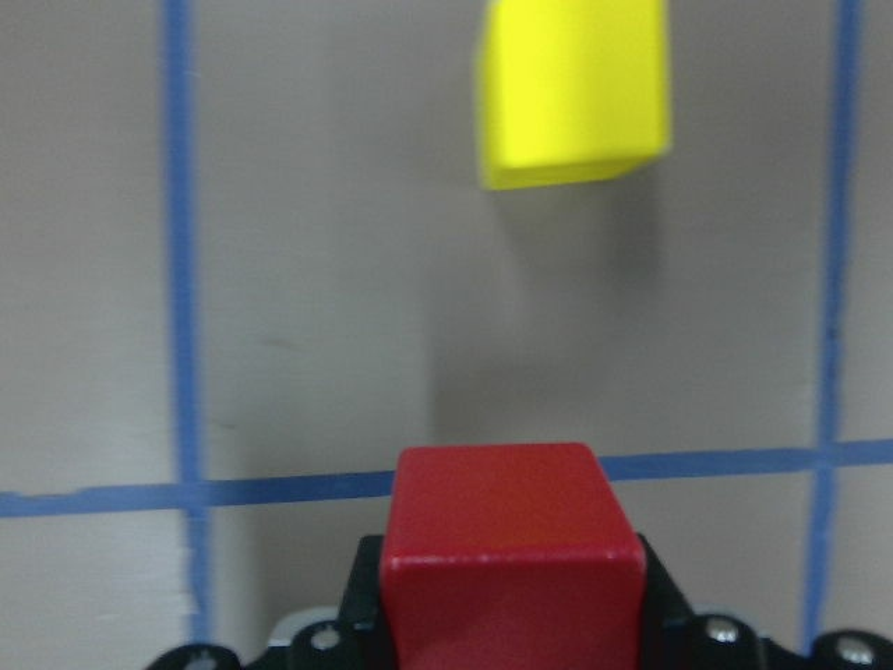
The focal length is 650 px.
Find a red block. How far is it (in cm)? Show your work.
Location: (512, 561)
Opposite edges: (383, 556), (643, 556)
Span in the image = 643 - 383 = 260 px
Actual span: about 5.1 cm
Depth = focal length * actual span / span in the image = 650 * 5.1 / 260 = 12.7 cm
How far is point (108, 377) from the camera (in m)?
0.236
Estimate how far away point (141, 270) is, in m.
0.233
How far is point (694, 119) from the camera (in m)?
0.238
